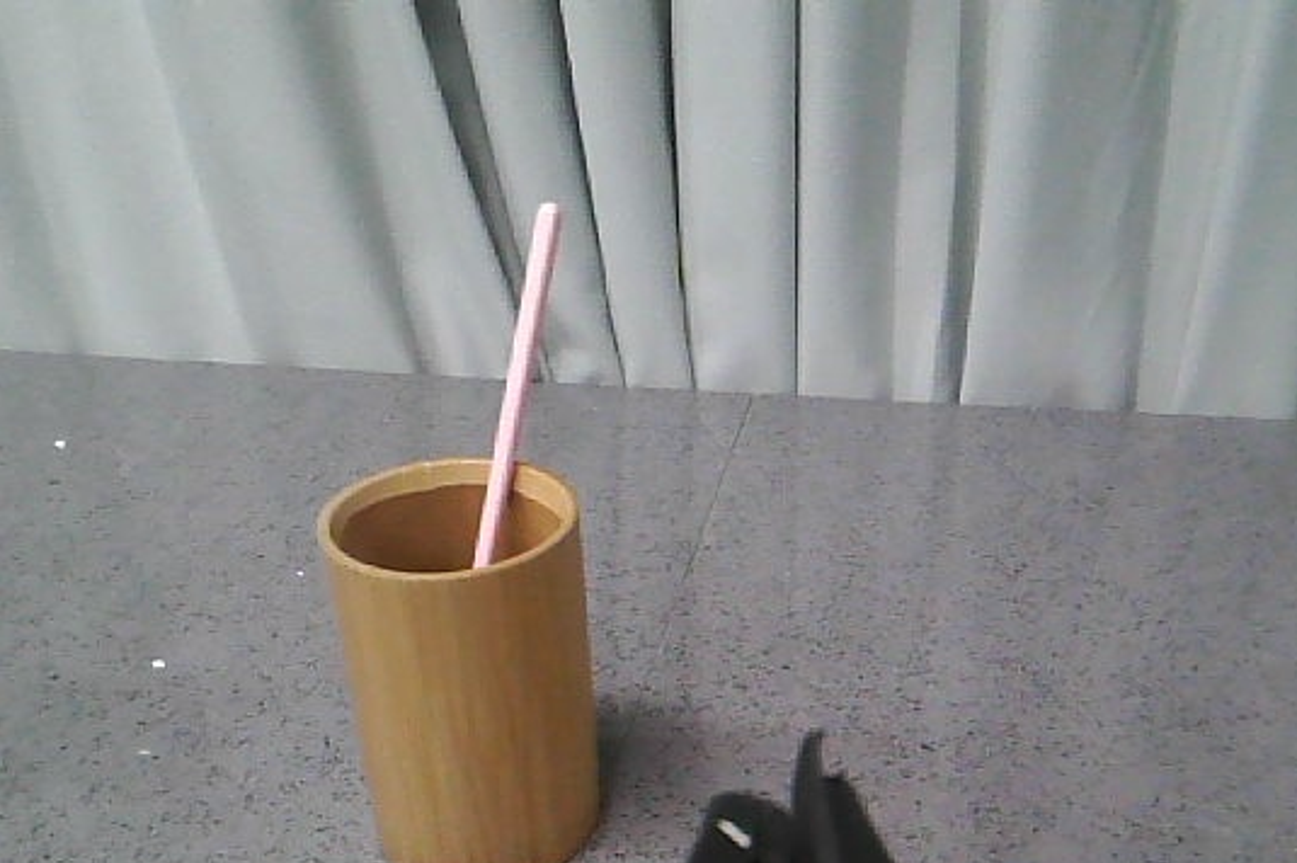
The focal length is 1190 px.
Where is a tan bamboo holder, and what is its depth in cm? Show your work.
Pixel: (466, 660)
Opposite edges: (352, 697), (587, 651)
Size in pixels = sqrt((587 - 352)^2 + (697 - 651)^2) = 239 px
Physical size ≈ 7.7 cm
Distance from the camera = focal length * physical size / size in pixels = 1190 * 7.7 / 239 = 38.3 cm
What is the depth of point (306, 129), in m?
0.757
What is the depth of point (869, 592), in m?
0.588
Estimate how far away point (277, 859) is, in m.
0.430
